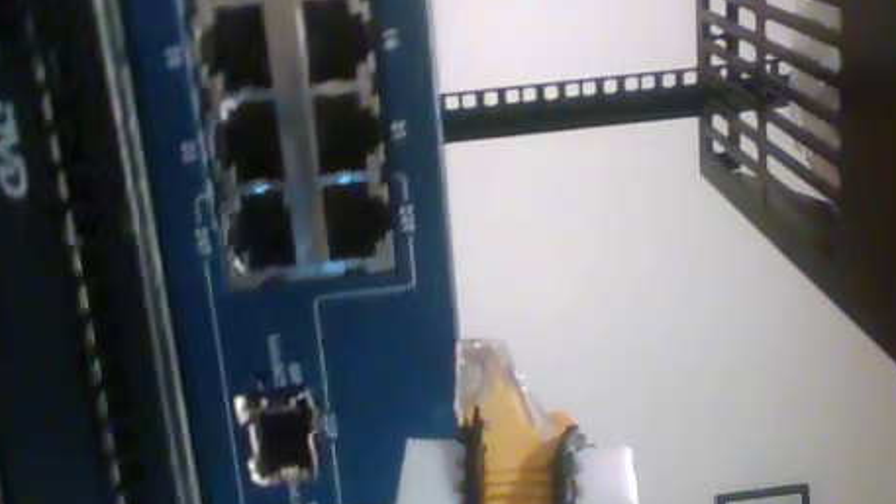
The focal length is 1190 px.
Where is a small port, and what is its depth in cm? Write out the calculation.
Pixel: (334, 32)
Edges: (332, 0), (341, 79)
Size in pixels = √((341 - 332)² + (79 - 0)²) = 80 px
Actual size ≈ 1.2 cm
Distance from the camera = focal length · actual size / size in pixels = 1190 · 1.2 / 80 = 17.9 cm
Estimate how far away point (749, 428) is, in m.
2.94
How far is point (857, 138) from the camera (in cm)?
40.5
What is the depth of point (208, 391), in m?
0.19
